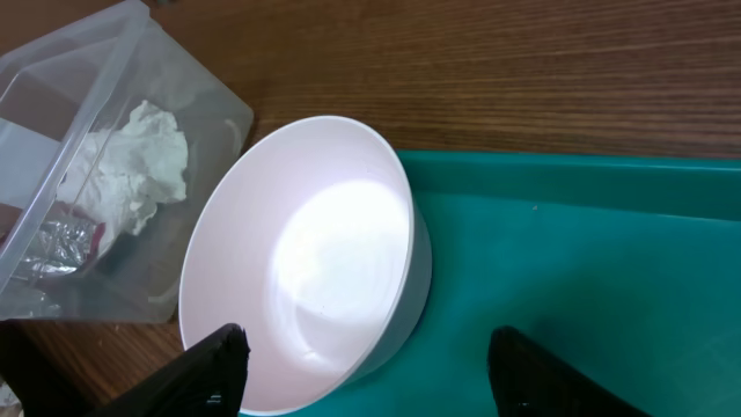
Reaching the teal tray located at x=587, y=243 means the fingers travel 0.082 m right, 0.001 m up and 0.049 m forward.
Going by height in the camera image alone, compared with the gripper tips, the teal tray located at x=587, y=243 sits higher.
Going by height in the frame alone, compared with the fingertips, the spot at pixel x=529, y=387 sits lower.
